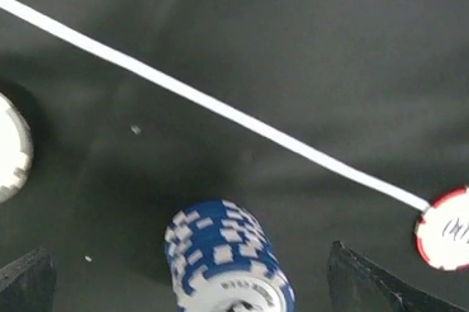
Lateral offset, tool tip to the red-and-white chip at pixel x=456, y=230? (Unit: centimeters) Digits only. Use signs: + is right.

11.4

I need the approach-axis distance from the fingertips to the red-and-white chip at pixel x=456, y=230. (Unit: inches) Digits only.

1.8

